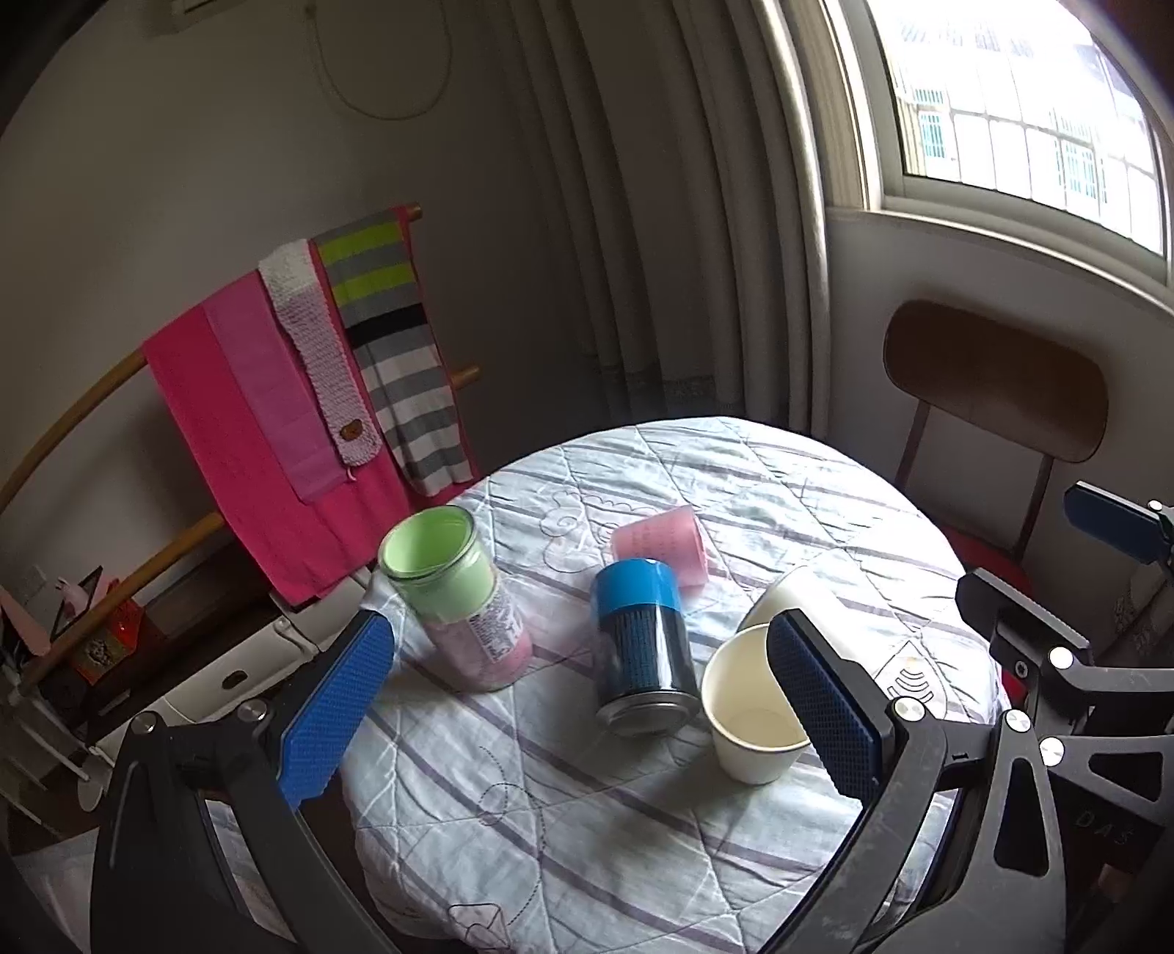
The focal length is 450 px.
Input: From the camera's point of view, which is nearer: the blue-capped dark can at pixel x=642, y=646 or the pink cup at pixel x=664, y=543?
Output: blue-capped dark can
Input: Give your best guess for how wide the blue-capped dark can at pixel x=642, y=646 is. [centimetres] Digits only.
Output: 5.5
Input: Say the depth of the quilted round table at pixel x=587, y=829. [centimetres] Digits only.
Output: 20.8
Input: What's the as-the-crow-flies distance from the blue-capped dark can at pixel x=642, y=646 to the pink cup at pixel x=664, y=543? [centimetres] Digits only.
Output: 9.3
